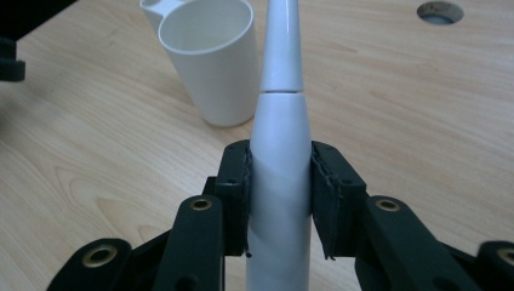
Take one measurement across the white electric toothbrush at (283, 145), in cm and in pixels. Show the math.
True span ≈ 2.1 cm
Edge pixels: (250, 144), (310, 146)
Span in the image = √((310 - 250)² + (146 - 144)²) = 60 px
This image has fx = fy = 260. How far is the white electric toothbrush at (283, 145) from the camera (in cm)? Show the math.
Distance from the camera = focal length × true span / span in the image = 260 × 2.1 / 60 = 9.1 cm
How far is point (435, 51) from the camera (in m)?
0.285
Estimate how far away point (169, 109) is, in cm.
29.4
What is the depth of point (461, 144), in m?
0.224
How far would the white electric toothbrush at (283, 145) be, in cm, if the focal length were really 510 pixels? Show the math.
Distance from the camera = focal length × true span / span in the image = 510 × 2.1 / 60 = 17.9 cm
